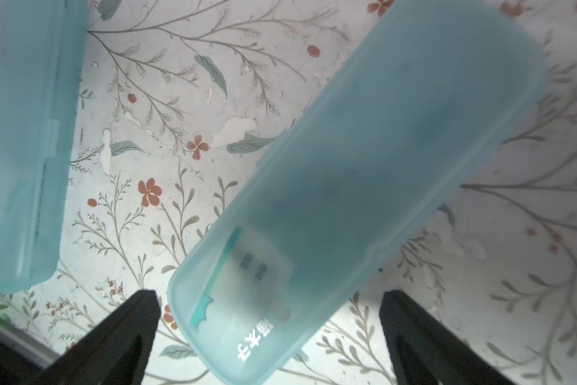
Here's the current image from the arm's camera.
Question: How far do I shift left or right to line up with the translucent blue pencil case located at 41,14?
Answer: left 6.8 inches

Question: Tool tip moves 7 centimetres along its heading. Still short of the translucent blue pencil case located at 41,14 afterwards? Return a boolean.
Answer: true

